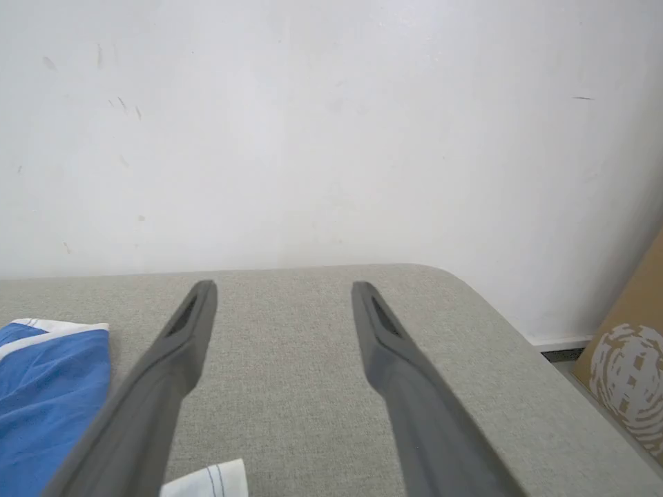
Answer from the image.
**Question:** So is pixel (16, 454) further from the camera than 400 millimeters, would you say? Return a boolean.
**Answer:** false

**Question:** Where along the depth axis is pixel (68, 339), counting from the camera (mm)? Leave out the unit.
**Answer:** 283

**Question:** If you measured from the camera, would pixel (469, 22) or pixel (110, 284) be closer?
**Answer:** pixel (110, 284)

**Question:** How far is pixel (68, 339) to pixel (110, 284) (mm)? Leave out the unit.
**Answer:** 133

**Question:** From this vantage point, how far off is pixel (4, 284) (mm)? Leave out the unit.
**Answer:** 378

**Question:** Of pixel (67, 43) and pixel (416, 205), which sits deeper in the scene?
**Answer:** pixel (416, 205)

